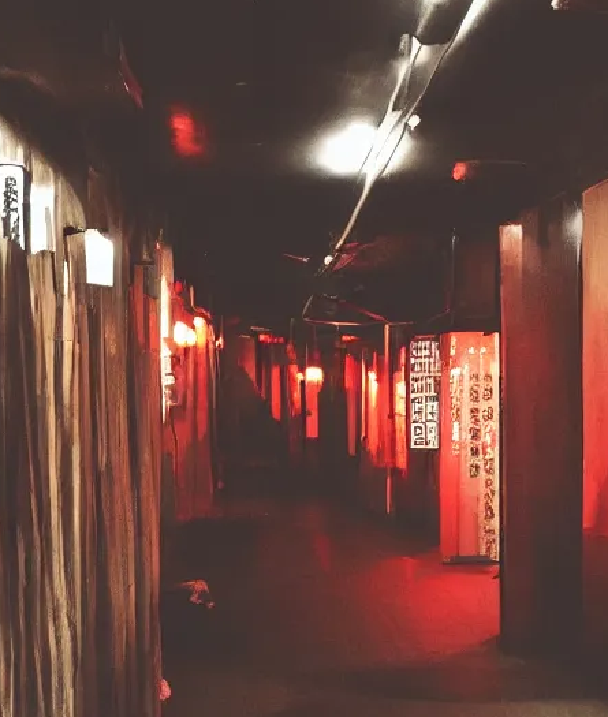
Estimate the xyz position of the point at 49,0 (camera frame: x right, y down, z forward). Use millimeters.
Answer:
(-1172, -1656, 3689)

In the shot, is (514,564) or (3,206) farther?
(514,564)

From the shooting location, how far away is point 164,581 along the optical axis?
11672 millimetres

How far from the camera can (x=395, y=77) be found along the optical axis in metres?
6.63

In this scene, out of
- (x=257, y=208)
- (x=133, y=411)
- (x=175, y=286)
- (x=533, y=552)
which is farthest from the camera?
(x=175, y=286)

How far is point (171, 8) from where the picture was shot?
16.3ft

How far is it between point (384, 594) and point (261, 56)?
27.4 feet

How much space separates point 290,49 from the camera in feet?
20.4

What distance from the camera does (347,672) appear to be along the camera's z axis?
8.28 m

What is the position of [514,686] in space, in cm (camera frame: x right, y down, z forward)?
(232, 363, 779)

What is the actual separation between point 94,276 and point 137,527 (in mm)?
2351

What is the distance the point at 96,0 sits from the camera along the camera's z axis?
4.09m

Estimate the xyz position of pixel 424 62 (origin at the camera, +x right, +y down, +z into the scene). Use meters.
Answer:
(0.98, -2.37, 6.09)

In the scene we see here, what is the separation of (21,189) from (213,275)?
14549 mm

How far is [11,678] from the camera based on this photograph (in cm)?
394

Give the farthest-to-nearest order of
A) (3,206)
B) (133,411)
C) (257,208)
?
(257,208) > (133,411) > (3,206)

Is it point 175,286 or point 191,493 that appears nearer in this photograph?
point 175,286

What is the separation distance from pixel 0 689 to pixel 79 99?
336 centimetres

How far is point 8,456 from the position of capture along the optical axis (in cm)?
407

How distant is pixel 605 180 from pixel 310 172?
3.62m

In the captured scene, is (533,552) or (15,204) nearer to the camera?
(15,204)

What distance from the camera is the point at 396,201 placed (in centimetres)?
1074

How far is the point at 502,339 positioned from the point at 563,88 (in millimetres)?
3132
